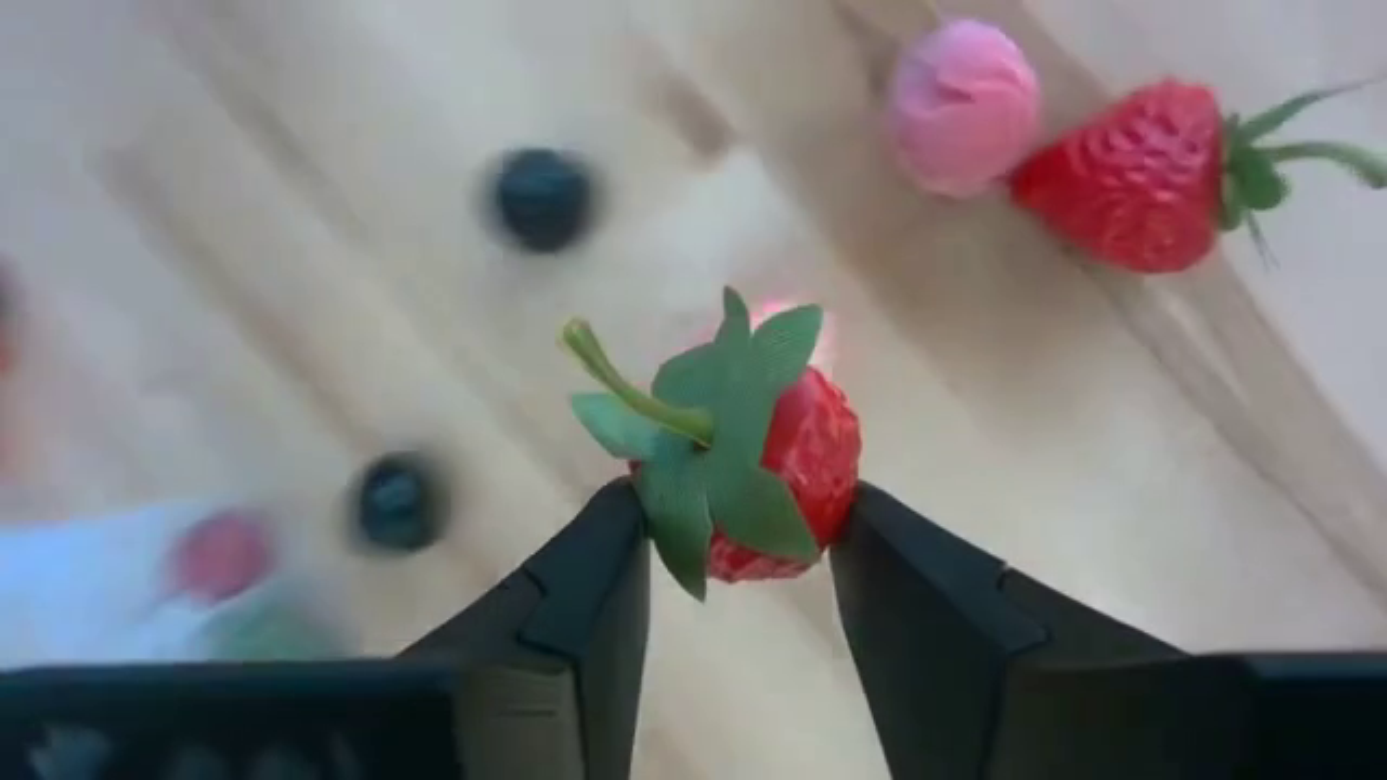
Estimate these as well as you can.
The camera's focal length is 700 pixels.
Operator: If the strawberry at pixel (1162, 174) were pushed directly away from the dark berry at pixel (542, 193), would it move to the left or right in the image?
Robot: right
Operator: To carry something from the dark berry over to the strawberry at pixel (1162, 174), which direction in the camera image does the arm travel, right or left?
Robot: right
